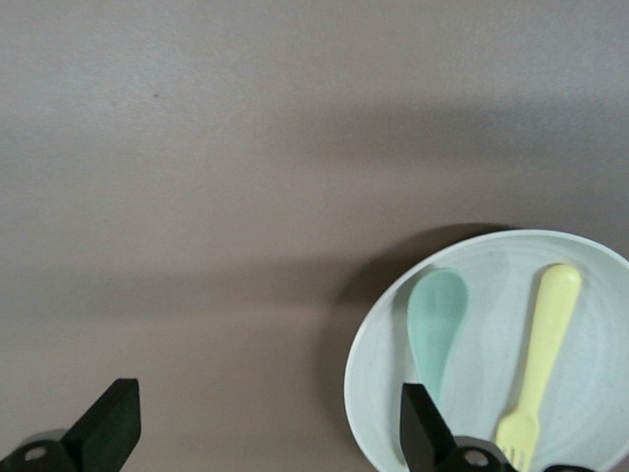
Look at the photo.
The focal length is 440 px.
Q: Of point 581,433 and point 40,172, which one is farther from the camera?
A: Point 581,433
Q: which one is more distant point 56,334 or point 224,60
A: Point 56,334
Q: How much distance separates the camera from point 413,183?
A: 26.4 centimetres
